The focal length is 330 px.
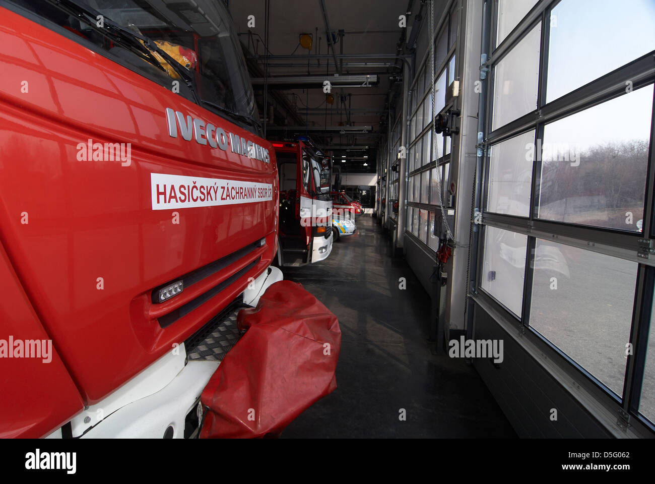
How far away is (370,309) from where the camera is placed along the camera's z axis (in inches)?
182

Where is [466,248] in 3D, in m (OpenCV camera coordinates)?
(1.39, 0.07, 3.29)

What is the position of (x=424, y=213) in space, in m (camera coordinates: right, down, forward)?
(1.83, -0.54, 6.18)

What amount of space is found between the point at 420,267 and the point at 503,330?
3.56 m

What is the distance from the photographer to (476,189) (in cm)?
312

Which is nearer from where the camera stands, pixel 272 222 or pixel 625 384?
pixel 625 384

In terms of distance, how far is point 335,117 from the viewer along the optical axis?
16.3 m

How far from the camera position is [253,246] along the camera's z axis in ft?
7.20

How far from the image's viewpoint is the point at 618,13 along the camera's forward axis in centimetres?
157

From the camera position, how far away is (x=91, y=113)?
2.88 ft

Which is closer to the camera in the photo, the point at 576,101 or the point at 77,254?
the point at 77,254

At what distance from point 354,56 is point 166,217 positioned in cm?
752

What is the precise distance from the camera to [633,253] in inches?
55.4

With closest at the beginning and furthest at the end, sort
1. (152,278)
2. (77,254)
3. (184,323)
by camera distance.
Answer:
(77,254) < (152,278) < (184,323)

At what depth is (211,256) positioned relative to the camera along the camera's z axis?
4.99 feet

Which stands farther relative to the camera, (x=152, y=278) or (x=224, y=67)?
(x=224, y=67)

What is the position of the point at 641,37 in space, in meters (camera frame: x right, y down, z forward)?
(1.37, -0.89, 1.44)

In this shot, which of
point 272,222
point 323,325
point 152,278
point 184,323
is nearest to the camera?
point 152,278

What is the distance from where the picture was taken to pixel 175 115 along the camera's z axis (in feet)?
4.13

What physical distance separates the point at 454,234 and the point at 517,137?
1.11 m

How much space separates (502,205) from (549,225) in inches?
31.7

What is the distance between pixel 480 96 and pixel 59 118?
10.7 feet

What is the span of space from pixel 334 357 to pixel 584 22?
2248mm
